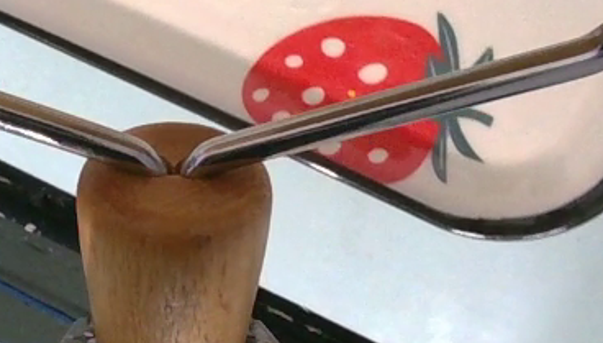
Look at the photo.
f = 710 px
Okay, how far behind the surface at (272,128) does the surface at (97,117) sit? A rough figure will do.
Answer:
about 21 centimeters
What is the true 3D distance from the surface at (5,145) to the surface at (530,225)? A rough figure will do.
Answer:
about 24 centimeters
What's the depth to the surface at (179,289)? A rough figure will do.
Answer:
about 10 centimeters
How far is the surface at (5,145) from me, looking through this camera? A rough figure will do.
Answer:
about 34 centimeters
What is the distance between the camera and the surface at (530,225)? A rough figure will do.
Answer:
about 26 centimeters
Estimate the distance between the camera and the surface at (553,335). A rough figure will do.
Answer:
about 30 centimeters
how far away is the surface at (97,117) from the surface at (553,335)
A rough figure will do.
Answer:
about 21 centimeters
